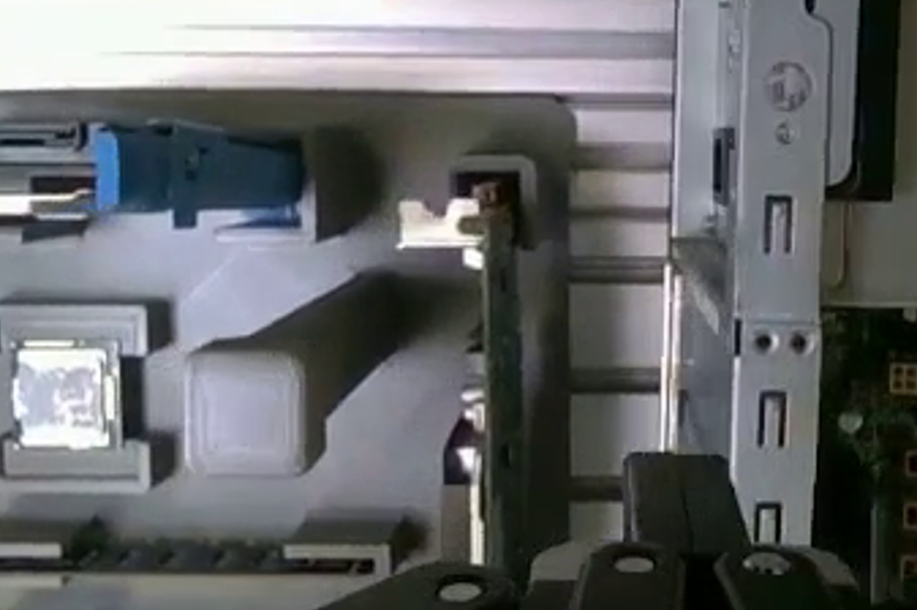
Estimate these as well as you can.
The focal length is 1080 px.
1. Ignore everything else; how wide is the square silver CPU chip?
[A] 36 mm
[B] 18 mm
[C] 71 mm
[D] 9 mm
[A] 36 mm
